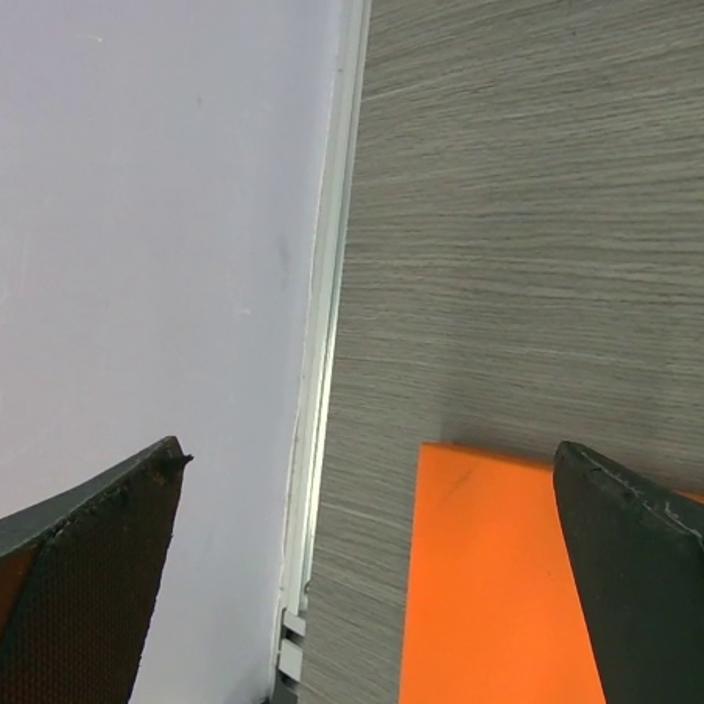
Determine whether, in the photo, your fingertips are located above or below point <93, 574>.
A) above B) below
A) above
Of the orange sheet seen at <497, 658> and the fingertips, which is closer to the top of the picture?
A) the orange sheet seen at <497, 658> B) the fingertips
B) the fingertips
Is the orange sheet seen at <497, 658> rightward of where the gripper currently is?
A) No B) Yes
B) Yes
